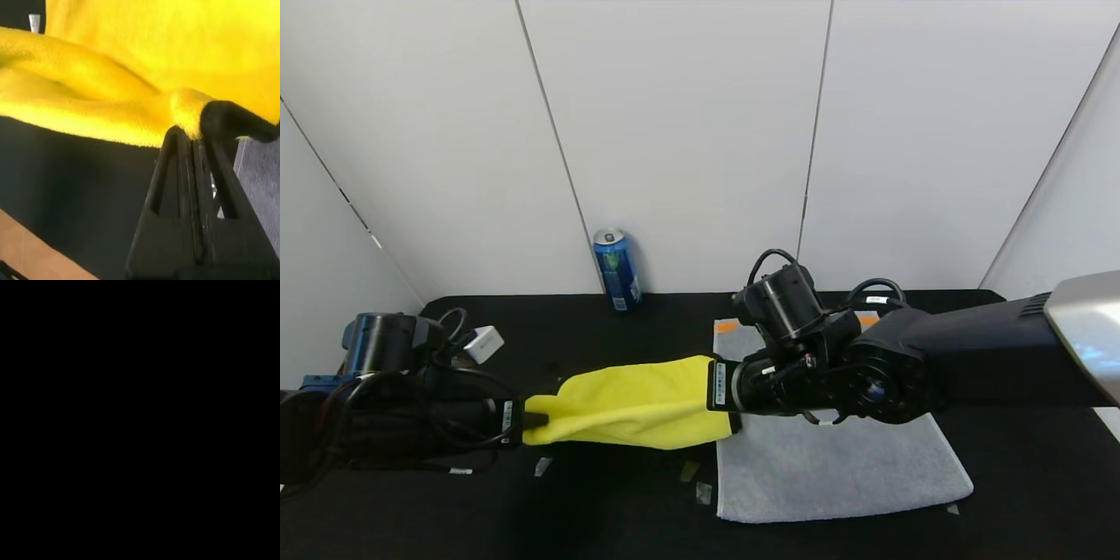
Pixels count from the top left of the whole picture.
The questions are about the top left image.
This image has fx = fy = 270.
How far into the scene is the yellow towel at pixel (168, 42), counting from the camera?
About 9.3 in.
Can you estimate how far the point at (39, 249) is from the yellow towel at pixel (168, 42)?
Roughly 67.1 in in a straight line.
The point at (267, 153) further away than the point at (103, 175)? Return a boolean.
False
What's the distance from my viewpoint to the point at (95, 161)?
Somewhere near 12.7 in.
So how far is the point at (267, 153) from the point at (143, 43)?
They're about 5.7 in apart.
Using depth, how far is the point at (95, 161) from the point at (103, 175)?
The distance is about 0.7 in.
